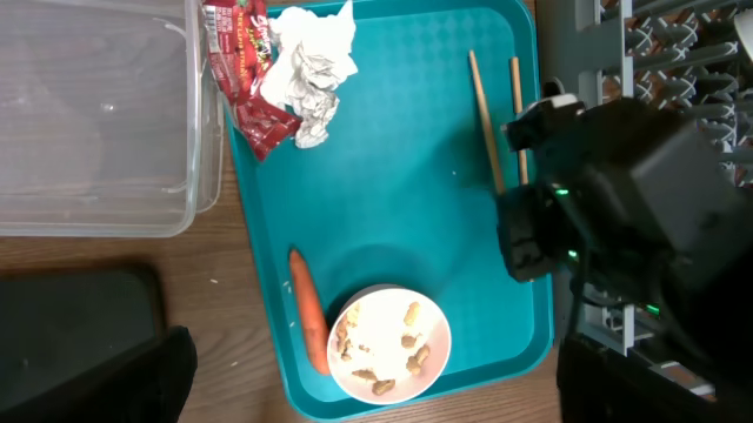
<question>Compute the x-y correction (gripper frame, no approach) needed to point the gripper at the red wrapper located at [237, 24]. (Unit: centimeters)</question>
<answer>Left 11.4 cm, then up 7.4 cm.</answer>
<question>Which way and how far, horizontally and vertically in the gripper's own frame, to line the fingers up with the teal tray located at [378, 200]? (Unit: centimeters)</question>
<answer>Right 0.1 cm, then down 8.6 cm.</answer>
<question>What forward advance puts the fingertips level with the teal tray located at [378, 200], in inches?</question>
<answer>11.0 in.</answer>
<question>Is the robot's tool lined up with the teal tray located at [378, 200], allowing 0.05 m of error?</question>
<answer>No.</answer>
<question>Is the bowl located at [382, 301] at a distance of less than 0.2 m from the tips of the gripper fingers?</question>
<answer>No.</answer>
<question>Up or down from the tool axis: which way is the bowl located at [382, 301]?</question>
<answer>Down.</answer>
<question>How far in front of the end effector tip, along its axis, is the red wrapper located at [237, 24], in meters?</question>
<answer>0.273 m.</answer>
